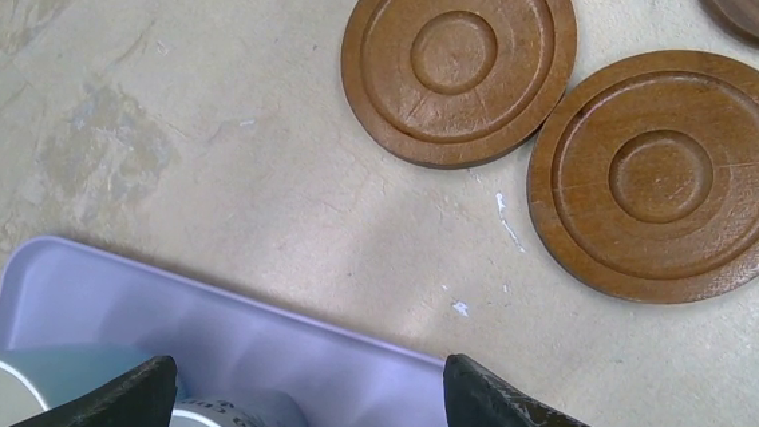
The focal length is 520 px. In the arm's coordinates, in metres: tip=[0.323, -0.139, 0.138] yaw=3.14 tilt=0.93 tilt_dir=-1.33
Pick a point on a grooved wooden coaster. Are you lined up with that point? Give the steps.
Grooved wooden coaster: pixel (459, 42)
Where the gripper would land, going straight down: (387, 344)
Gap right in the picture ≈ 0.036 m
Gap up in the picture ≈ 0.145 m
Picture right, in the arm's axes = (cos(yaw), sin(yaw)) = (cos(3.14), sin(3.14)) = (-1.000, 0.002)
Picture up, in the arm's axes = (-sin(yaw), cos(yaw)) = (-0.002, -1.000)
Move = gap right × picture right + gap up × picture up = 0.036 × (-1.000, 0.002) + 0.145 × (-0.002, -1.000) = (-0.036, -0.145) m
Goal = tip + move = (0.323, -0.139) + (-0.036, -0.145) = (0.287, -0.284) m
Length of the move = √((-0.036)² + (-0.145)²) = 0.149 m
Lined up (within 0.02 m)? 0.149 ≥ 0.02, so no
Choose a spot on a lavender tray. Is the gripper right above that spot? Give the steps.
Lavender tray: pixel (67, 292)
Where the gripper would land, going straight down: (387, 344)
Gap right in the picture ≈ -0.196 m
Gap up in the picture ≈ 0.027 m
Picture right, in the arm's axes = (cos(yaw), sin(yaw)) = (cos(3.14), sin(3.14)) = (-1.000, 0.002)
Picture up, in the arm's axes = (-sin(yaw), cos(yaw)) = (-0.002, -1.000)
Move = gap right × picture right + gap up × picture up = -0.196 × (-1.000, 0.002) + 0.027 × (-0.002, -1.000) = (0.196, -0.027) m
Goal = tip + move = (0.323, -0.139) + (0.196, -0.027) = (0.519, -0.166) m
Length of the move = √(0.196² + (-0.027)²) = 0.198 m
Lined up (within 0.02 m)? 0.198 ≥ 0.02, so no
